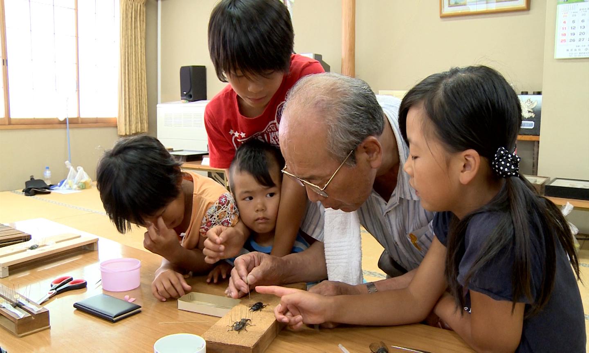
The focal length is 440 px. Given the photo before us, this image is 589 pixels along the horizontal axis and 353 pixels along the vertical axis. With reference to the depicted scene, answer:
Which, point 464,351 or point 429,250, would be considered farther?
point 429,250

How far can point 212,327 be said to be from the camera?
2.94 feet

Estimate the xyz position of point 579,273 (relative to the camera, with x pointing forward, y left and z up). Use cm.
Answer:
(94, -61, -21)

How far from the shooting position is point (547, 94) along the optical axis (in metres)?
3.40

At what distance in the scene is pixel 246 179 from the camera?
4.62ft

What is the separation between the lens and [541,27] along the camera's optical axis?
374 centimetres

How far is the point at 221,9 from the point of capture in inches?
52.0

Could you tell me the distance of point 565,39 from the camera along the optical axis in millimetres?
3301

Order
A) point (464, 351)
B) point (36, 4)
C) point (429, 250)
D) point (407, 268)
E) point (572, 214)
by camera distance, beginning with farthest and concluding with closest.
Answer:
point (36, 4) → point (572, 214) → point (407, 268) → point (429, 250) → point (464, 351)

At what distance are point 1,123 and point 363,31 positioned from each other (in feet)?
14.4

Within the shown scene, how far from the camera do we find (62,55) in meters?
5.73

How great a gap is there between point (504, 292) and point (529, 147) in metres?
3.51

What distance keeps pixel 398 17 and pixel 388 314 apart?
4.04 m

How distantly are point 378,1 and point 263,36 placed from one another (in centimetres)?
366

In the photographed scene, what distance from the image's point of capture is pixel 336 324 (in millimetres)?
970

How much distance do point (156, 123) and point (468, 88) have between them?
665cm

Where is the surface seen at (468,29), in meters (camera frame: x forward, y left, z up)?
(4.06, -1.62, 1.36)

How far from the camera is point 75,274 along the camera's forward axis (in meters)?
1.29

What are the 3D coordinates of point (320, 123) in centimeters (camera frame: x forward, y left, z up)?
(101, -6, 12)

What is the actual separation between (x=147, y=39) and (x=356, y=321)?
21.7ft

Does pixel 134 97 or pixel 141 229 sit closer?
pixel 141 229

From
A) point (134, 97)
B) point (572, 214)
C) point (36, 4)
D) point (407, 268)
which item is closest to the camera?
point (407, 268)

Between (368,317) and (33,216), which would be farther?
(33,216)
